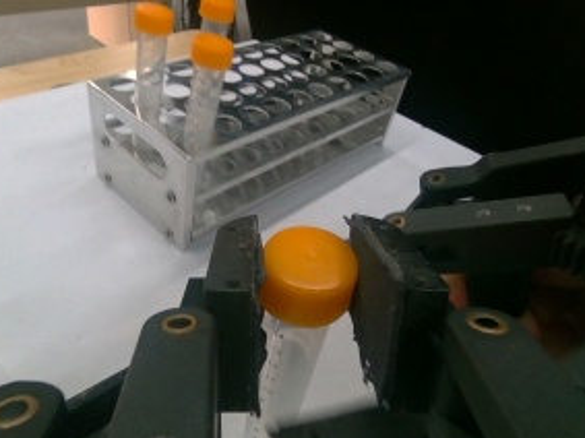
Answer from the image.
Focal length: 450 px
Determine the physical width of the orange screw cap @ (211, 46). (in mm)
The width of the orange screw cap @ (211, 46) is 19 mm.
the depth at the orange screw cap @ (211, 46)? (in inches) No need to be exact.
The orange screw cap @ (211, 46) has a depth from the camera of 9 in.
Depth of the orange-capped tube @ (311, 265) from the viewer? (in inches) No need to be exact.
The camera is separated from the orange-capped tube @ (311, 265) by 4 in.
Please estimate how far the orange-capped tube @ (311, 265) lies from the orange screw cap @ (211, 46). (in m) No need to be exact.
Measured in 3D, the distance from the orange-capped tube @ (311, 265) to the orange screw cap @ (211, 46) is 0.16 m.
